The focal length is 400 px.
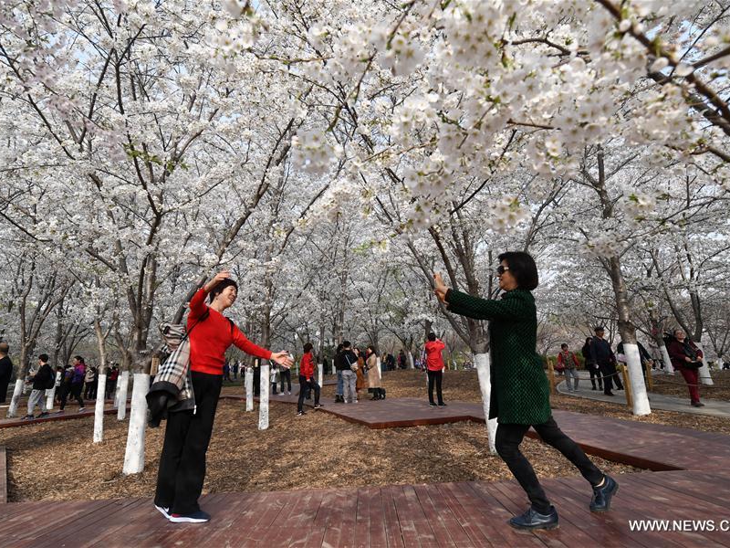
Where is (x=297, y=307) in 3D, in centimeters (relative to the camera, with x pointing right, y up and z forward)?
(-287, -142, 1689)

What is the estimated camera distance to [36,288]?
60.8 feet

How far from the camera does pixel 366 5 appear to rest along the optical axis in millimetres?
6645

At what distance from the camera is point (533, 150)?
9.47ft

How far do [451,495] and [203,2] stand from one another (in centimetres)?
810

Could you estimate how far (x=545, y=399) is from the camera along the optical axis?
3007 millimetres

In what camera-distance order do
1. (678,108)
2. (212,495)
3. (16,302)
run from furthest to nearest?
(16,302) → (212,495) → (678,108)

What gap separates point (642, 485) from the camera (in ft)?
12.7

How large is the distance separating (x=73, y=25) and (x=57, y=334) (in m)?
18.7

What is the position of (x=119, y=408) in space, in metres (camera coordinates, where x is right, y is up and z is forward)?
(-7.85, -4.30, 12.55)

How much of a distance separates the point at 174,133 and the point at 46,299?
12.4 metres

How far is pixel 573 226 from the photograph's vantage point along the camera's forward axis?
1279cm

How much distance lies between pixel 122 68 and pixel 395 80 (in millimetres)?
5271

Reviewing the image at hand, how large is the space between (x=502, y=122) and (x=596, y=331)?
12244mm

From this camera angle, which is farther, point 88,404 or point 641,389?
point 88,404

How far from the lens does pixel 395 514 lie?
3317 millimetres

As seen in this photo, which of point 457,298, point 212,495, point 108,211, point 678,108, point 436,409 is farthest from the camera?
point 436,409

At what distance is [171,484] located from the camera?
3.48 meters

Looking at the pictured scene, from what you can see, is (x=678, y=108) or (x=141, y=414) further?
(x=141, y=414)

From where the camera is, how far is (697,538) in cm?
273

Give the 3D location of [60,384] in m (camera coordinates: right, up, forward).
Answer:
(-12.78, -4.61, 16.46)

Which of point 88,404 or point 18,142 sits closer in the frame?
point 18,142

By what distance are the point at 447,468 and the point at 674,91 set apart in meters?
4.94
